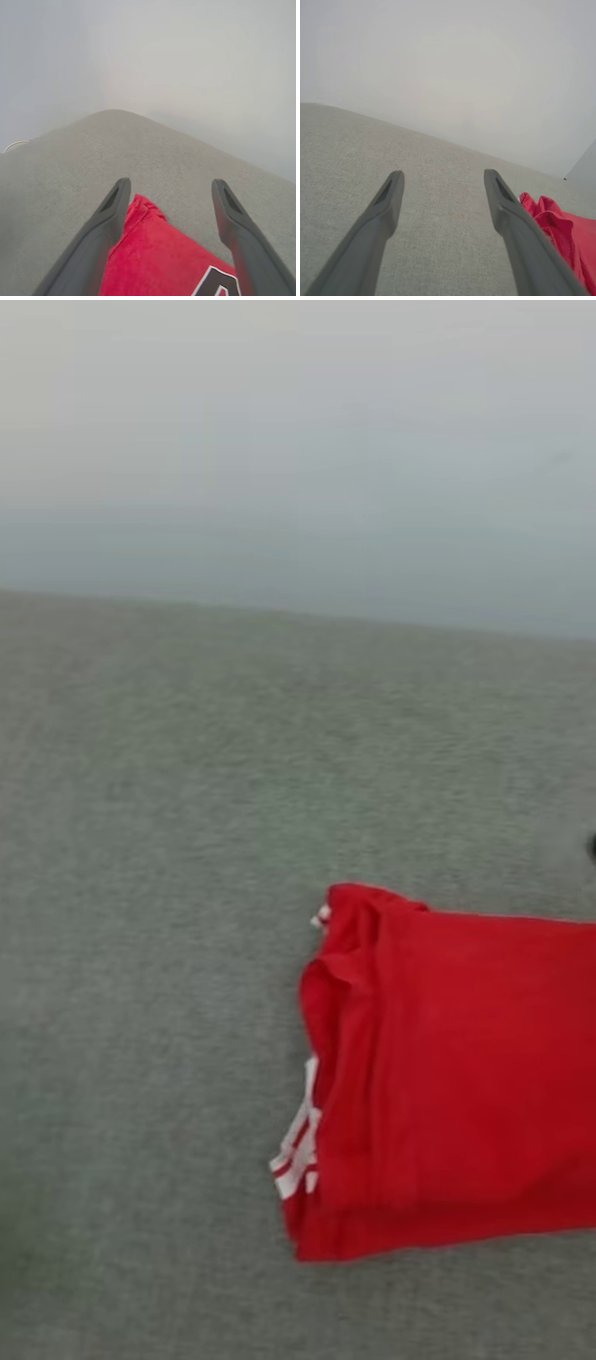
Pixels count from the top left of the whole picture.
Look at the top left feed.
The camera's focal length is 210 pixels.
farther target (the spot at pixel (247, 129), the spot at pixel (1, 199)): spot at pixel (247, 129)
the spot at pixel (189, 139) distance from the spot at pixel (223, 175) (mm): 148
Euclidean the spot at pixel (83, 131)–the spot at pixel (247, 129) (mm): 455
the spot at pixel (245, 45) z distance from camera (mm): 444
